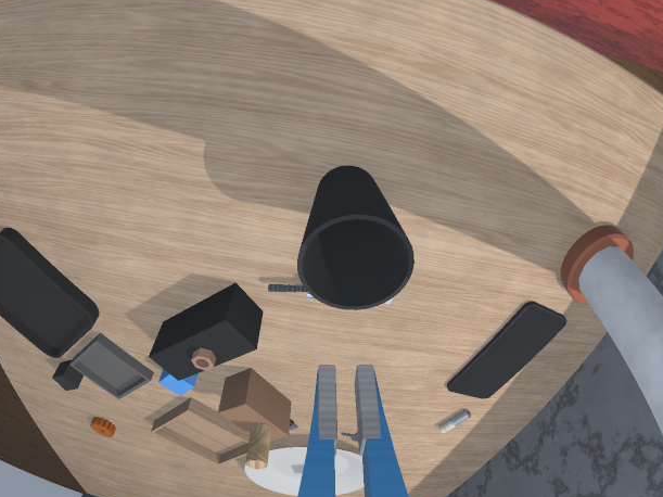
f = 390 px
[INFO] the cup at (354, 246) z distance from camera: 29 centimetres
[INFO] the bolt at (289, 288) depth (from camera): 35 centimetres
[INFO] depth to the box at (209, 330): 32 centimetres
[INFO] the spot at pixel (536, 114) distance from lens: 27 centimetres
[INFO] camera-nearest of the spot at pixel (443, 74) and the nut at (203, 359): the spot at pixel (443, 74)
